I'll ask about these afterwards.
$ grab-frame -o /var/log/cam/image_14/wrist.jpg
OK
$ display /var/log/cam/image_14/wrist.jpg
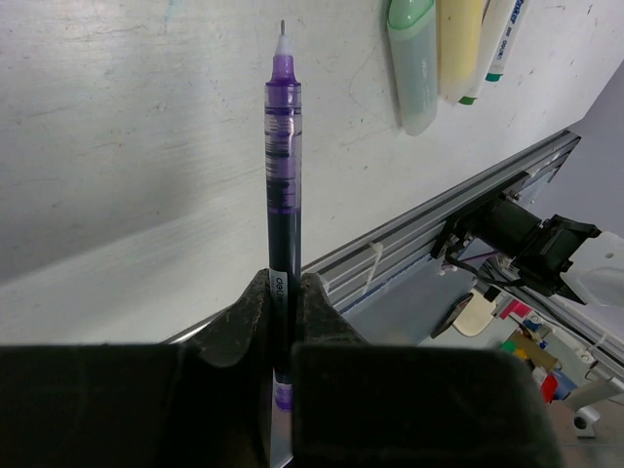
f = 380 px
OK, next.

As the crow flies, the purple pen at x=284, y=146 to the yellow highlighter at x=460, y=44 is 0.158 metres.
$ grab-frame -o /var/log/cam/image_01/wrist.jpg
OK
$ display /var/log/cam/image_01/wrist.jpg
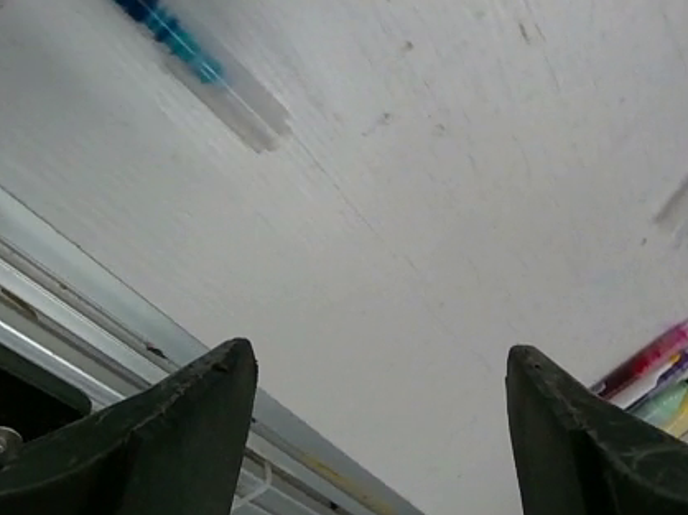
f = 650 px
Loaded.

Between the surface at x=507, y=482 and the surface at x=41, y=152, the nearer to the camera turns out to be the surface at x=41, y=152.
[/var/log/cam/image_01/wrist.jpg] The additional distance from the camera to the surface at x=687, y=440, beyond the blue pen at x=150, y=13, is 0.221 metres.
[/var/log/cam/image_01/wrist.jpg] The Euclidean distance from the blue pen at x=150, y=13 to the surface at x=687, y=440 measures 0.409 metres.
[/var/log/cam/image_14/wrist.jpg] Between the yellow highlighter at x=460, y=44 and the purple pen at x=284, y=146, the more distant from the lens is the yellow highlighter.
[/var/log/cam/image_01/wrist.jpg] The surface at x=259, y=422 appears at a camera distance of 0.334 metres.
